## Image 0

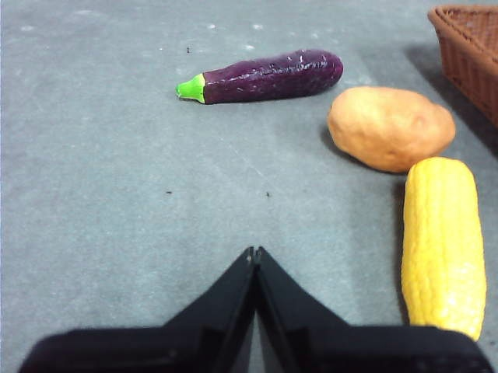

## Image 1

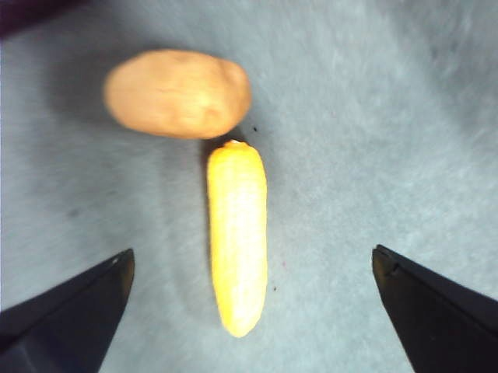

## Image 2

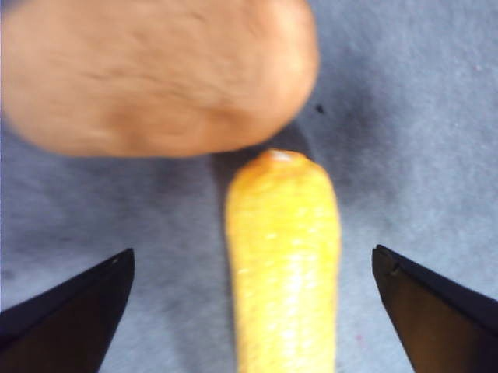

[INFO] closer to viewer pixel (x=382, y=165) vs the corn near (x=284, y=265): corn near (x=284, y=265)
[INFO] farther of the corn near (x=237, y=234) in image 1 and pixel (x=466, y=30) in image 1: pixel (x=466, y=30) in image 1
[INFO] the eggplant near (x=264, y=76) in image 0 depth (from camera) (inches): 13.4
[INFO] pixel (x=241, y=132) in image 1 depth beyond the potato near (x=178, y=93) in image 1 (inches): 2.6
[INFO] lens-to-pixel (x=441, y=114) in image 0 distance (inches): 10.1
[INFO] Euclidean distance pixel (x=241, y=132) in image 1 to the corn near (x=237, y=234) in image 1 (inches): 3.5
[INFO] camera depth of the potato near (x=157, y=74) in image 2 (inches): 3.6
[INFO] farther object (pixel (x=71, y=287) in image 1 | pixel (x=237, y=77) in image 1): pixel (x=237, y=77) in image 1
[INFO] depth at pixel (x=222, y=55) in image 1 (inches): 11.4
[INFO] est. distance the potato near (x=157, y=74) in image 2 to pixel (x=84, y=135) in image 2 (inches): 1.0
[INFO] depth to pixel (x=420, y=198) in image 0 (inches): 8.8
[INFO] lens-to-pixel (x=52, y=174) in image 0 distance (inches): 10.6
